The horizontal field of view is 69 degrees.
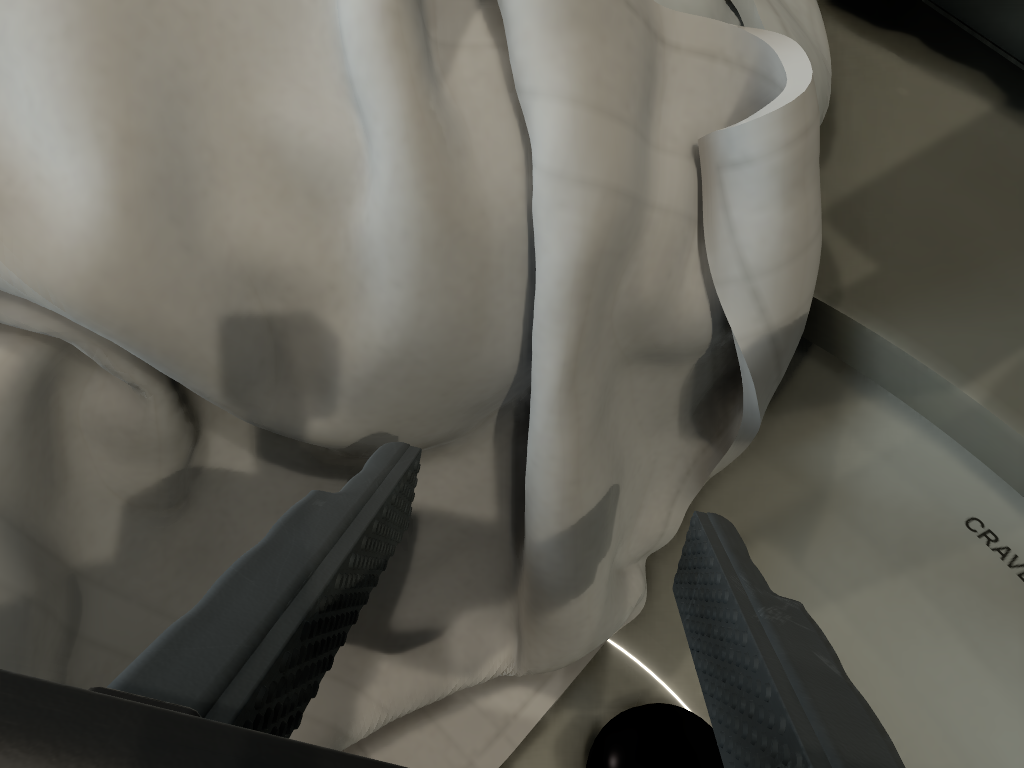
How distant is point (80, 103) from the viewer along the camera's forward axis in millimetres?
177

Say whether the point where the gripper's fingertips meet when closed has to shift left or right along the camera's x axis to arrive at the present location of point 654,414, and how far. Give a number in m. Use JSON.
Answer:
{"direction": "right", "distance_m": 0.042}

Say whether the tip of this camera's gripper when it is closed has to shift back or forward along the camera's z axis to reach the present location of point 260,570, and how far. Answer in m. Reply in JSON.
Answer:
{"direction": "back", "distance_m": 0.083}

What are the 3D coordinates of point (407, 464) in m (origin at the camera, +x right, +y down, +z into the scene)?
(-0.026, 0.020, 0.188)

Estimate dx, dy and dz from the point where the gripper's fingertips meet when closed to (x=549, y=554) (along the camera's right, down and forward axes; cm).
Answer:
(0.3, 2.2, 5.3)

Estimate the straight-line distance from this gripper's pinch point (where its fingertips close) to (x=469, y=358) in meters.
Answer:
0.054

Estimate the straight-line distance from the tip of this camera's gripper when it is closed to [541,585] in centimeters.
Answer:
7.6

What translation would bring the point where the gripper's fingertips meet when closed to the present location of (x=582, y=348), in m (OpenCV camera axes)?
(0.010, -0.047, 0.008)

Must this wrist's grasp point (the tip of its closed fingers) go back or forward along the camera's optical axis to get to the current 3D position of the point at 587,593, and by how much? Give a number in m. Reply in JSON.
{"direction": "forward", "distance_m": 0.070}

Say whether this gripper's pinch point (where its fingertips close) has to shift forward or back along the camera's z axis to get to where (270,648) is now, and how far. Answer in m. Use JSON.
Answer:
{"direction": "back", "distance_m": 0.101}

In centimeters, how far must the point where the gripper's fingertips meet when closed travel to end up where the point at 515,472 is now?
9.4

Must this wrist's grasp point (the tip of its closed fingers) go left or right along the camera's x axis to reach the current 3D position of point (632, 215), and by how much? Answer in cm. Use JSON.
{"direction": "right", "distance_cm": 2.3}

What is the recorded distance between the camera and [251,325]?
21.3 cm

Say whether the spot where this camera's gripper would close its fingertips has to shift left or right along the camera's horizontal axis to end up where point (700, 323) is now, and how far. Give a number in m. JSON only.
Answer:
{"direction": "right", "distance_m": 0.048}

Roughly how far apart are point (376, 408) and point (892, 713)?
23.6 cm

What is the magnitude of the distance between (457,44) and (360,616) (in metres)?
0.231

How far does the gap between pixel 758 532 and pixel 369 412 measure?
0.176 m

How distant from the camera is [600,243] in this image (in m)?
0.197

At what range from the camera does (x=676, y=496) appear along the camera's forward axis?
0.315 m

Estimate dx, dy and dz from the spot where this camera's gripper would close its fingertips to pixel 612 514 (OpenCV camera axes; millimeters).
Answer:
(27, 11, 71)
